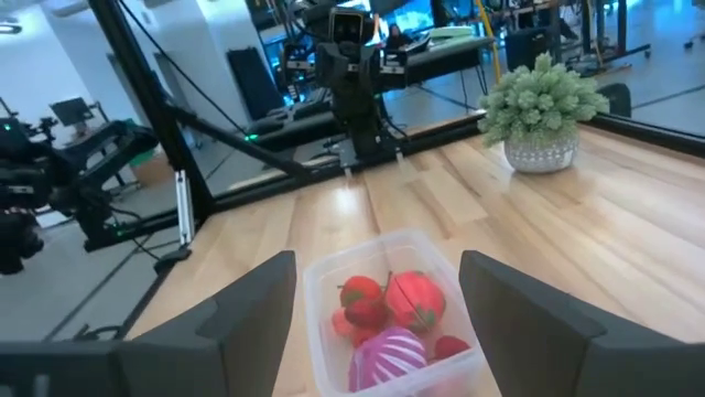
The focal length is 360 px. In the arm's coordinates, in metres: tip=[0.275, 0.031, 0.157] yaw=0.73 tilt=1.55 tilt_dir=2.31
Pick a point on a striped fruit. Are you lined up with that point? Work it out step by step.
Striped fruit: at (414, 299)
Where the gripper would land, going straight down: below the image
Offset right in the image ~ 0.001 m
Offset up in the image ~ 0.136 m
Image right, in the arm's axes = (cos(yaw), sin(yaw)) = (cos(0.73), sin(0.73)) = (0.745, 0.667)
Image up, in the arm's axes = (-sin(yaw), cos(yaw)) = (-0.667, 0.745)
Move = offset right * image right + offset up * image up = 0.001 * (0.745, 0.667) + 0.136 * (-0.667, 0.745) = (-0.090, 0.102) m
Target = tip + move = (0.275, 0.031) + (-0.090, 0.102) = (0.185, 0.133) m
Distance to move = sqrt((-0.090)**2 + 0.102**2) = 0.136 m
Lined up (within 0.02 m)? 0.136 >= 0.02, so no
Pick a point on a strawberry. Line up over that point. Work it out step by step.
Strawberry: at (360, 287)
Where the gripper would land, going straight down: below the image
Offset right in the image ~ -0.045 m
Offset up in the image ~ 0.181 m
Image right, in the arm's axes = (cos(yaw), sin(yaw)) = (cos(0.73), sin(0.73)) = (0.745, 0.667)
Image up, in the arm's axes = (-sin(yaw), cos(yaw)) = (-0.667, 0.745)
Move = offset right * image right + offset up * image up = -0.045 * (0.745, 0.667) + 0.181 * (-0.667, 0.745) = (-0.154, 0.105) m
Target = tip + move = (0.275, 0.031) + (-0.154, 0.105) = (0.121, 0.136) m
Distance to move = sqrt((-0.154)**2 + 0.105**2) = 0.186 m
Lined up to begin with (within 0.02 m)? 0.186 >= 0.02, so no
